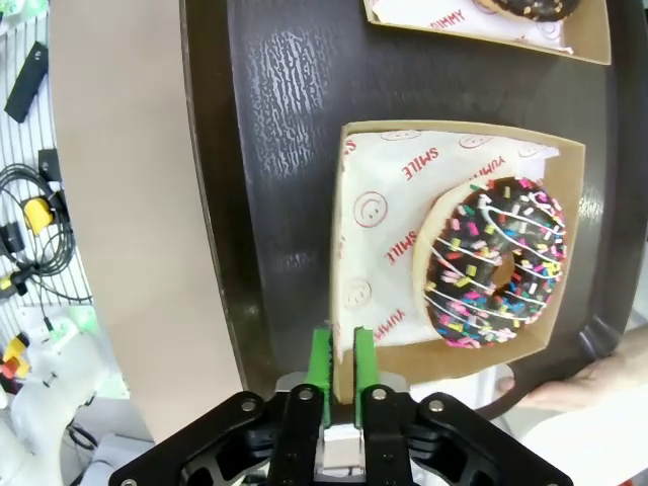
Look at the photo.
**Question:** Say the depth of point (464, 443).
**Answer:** That's 8.0 cm.

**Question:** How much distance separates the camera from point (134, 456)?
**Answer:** I'd estimate 163.8 cm.

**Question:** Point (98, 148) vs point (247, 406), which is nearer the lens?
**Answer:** Point (247, 406) sits closer.

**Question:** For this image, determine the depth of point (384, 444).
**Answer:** It's 7.9 cm away.

